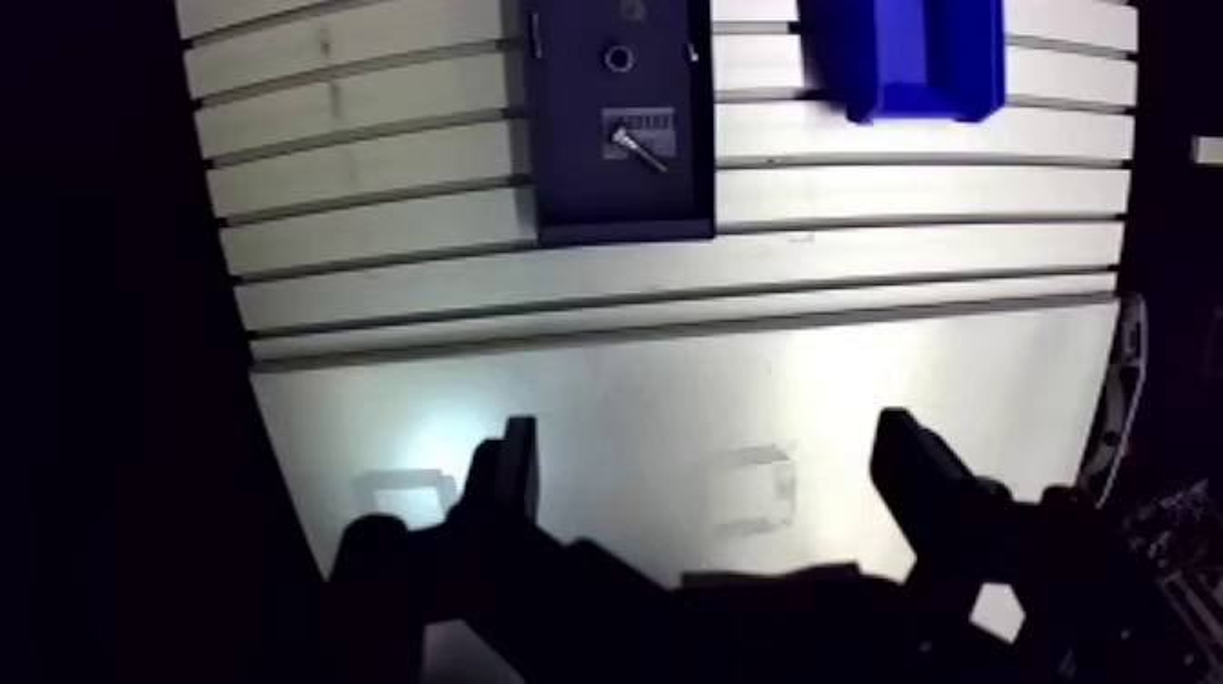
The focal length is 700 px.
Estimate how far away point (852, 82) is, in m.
0.427
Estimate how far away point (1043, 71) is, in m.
0.443
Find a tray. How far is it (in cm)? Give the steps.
Pixel: (581, 199)
Endpoints: (530, 124), (711, 116)
Span in pixels = √((711 - 530)² + (124 - 116)²) = 181 px
Real span ≈ 12.5 cm
Distance from the camera = focal length · real span / span in pixels = 700 · 12.5 / 181 = 48.3 cm
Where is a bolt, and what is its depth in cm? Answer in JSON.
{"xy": [637, 148], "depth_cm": 46.8}
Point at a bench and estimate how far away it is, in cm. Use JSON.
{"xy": [728, 348], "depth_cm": 53.8}
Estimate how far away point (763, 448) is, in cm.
57.7
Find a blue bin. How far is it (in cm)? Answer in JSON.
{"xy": [912, 75], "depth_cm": 45.1}
